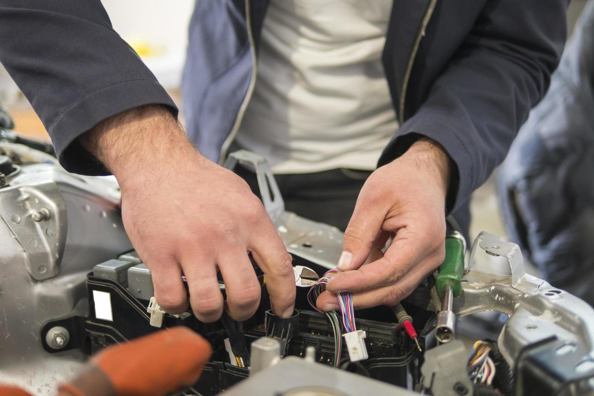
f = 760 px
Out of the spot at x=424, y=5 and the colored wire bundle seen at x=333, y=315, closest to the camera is the colored wire bundle seen at x=333, y=315.
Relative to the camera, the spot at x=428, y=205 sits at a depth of fifty-eight centimetres.
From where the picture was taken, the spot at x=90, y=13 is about sixty centimetres away.
